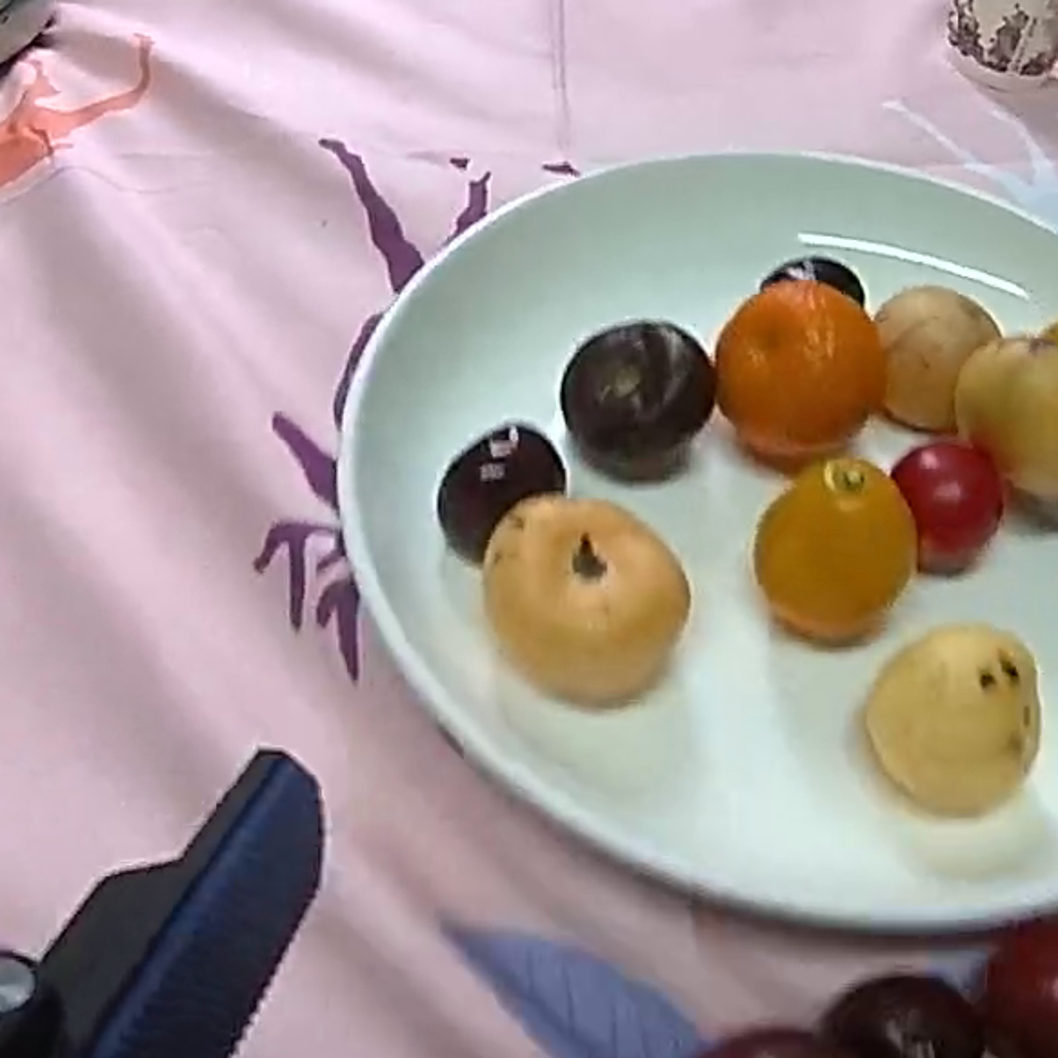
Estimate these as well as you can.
Query: Measuring each object's horizontal distance from the right edge of the image, which is closer, the red fruit at column 1053, row 989 or the yellow-orange fruit at column 835, row 548?
a. the red fruit b. the yellow-orange fruit
Result: a.
Query: If the aim is to nudge the red fruit at column 1053, row 989 so it ends up nearer the yellow-orange fruit at column 835, row 548, should the gripper contact the red fruit at column 1053, row 989 on its left or right side from the camera's perspective?
a. left b. right
Result: b.
